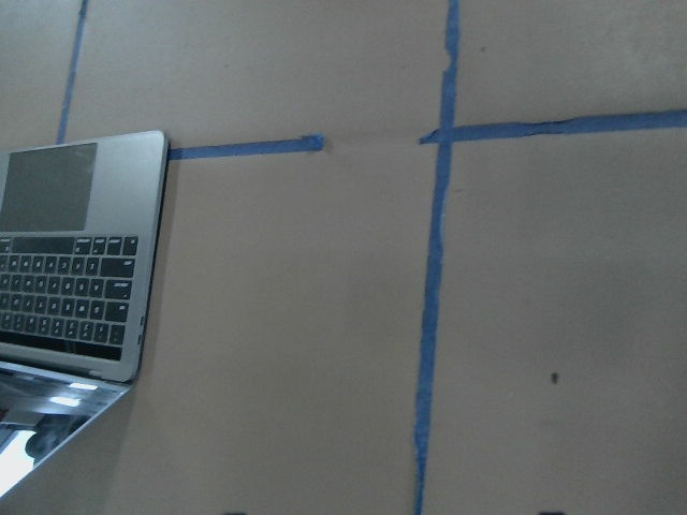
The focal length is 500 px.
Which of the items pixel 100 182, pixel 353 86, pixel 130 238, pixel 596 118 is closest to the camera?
pixel 596 118

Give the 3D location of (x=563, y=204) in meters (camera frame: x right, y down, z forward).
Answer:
(0.125, -0.030, 0.285)

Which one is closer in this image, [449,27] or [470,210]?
[470,210]

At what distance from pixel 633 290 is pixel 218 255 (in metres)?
0.281

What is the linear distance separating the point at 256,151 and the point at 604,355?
277 mm

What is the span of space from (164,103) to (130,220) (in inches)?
4.33

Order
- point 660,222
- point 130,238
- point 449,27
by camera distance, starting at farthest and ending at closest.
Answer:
point 130,238, point 449,27, point 660,222

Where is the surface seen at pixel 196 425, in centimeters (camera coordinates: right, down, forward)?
(-10.9, 12.5, 36.6)

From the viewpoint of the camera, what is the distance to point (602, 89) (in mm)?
286

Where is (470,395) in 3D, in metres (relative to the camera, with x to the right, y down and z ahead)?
(0.073, 0.081, 0.288)

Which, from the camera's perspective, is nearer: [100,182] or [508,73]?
[508,73]

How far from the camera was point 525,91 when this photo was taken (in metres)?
0.305

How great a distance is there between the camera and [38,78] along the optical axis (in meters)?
0.539

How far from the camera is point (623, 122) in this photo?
0.913ft

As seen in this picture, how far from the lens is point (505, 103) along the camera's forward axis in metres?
0.310

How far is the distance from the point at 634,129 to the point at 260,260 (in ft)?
0.832

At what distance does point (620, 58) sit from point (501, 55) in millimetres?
68

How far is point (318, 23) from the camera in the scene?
0.385 meters

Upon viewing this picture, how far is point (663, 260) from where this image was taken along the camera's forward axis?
0.258 m

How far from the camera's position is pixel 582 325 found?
0.883ft

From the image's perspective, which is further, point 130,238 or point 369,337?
point 130,238

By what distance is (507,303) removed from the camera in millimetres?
288

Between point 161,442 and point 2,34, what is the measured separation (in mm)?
531
